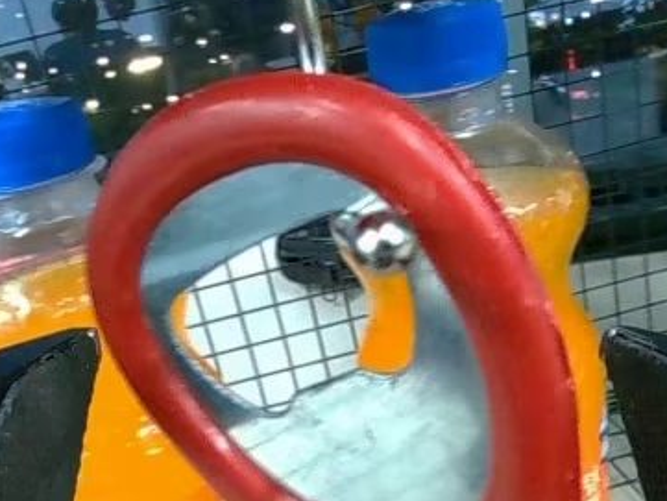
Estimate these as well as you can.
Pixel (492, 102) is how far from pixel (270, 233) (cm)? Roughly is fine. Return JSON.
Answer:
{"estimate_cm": 10}
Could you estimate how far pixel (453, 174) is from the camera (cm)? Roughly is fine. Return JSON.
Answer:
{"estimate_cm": 6}
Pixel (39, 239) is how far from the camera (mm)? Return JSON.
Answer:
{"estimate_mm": 155}
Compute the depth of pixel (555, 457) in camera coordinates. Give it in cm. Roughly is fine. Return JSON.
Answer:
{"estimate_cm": 6}
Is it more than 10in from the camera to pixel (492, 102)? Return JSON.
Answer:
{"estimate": false}
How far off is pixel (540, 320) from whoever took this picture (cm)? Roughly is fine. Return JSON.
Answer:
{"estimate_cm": 6}
